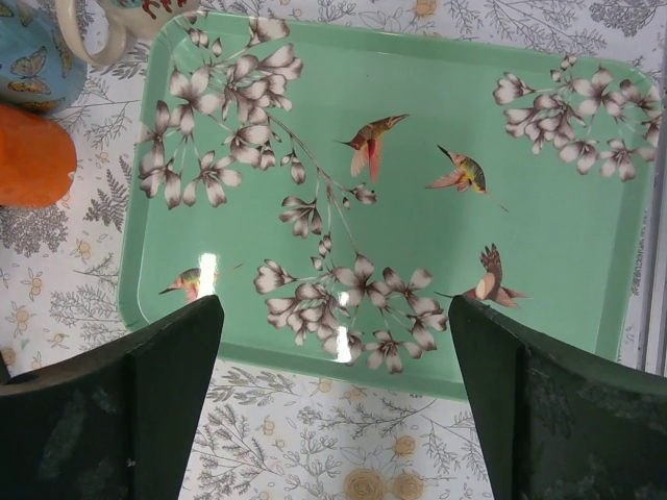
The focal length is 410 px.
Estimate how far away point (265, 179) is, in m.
0.376
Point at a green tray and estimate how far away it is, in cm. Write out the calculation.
Pixel: (348, 257)
Edges: (135, 176), (637, 243)
Size in pixels = sqrt((637 - 135)^2 + (243 - 176)^2) = 506 px
Actual size: about 46.1 cm
Depth = focal length * actual size / size in pixels = 410 * 46.1 / 506 = 37.4 cm
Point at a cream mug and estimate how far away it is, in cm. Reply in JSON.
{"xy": [138, 18], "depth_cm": 35.0}
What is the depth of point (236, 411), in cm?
38.9
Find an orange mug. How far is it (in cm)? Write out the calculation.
Pixel: (38, 153)
Edges: (38, 116), (38, 206)
Size in pixels = 206 - 116 = 90 px
Actual size: about 8.2 cm
Depth = focal length * actual size / size in pixels = 410 * 8.2 / 90 = 37.4 cm
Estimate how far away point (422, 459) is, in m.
0.378
